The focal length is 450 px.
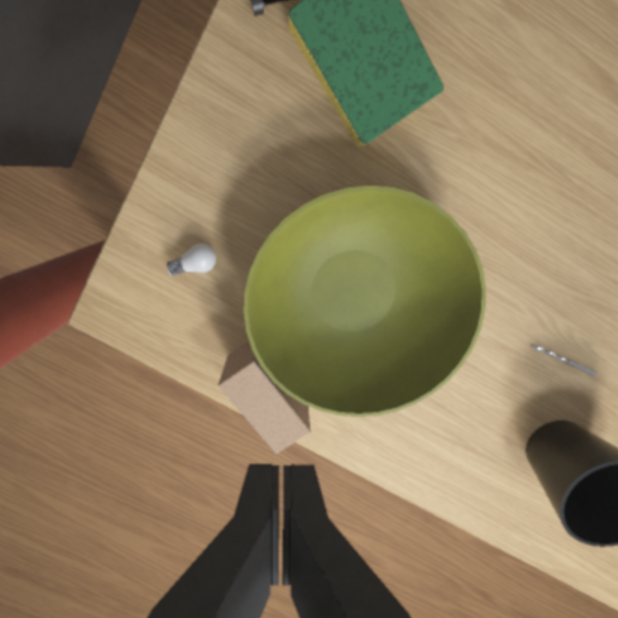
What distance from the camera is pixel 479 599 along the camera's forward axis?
1342 millimetres

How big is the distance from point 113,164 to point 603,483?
983 mm

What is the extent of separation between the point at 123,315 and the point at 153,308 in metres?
0.03

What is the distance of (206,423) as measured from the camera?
1.13 meters

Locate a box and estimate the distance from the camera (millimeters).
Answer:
(263,401), 358 millimeters

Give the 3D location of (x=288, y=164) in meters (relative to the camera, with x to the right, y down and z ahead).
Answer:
(-0.018, -0.118, 0.366)

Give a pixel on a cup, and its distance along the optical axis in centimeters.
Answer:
[603,494], 42.7 centimeters

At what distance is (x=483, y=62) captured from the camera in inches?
13.89

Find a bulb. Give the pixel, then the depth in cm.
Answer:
(194,260), 36.1 cm

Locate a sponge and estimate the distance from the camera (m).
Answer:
(365, 48), 0.314 m

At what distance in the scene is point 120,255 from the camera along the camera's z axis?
1.246 ft

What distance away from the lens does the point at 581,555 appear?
0.50m

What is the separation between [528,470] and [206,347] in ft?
1.13

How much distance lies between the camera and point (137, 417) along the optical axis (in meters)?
1.12

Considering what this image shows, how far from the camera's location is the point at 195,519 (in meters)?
1.22

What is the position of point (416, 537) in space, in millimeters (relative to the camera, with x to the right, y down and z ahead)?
(295, 642, 1267)

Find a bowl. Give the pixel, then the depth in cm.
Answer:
(365, 302), 39.9 cm

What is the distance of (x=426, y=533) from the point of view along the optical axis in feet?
4.15

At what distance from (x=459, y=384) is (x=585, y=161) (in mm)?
214
